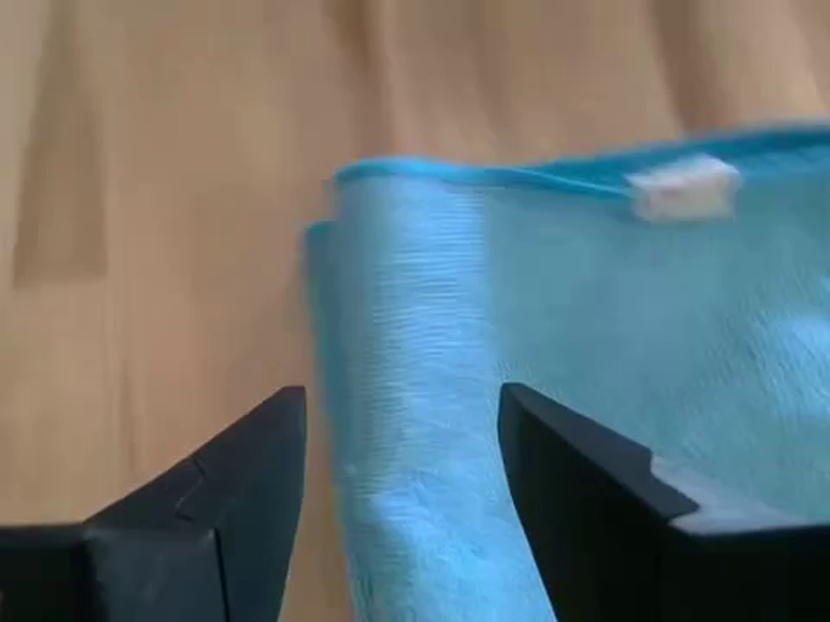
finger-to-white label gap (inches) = 4.8
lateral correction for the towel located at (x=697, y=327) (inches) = 3.5 right
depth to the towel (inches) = 6.3
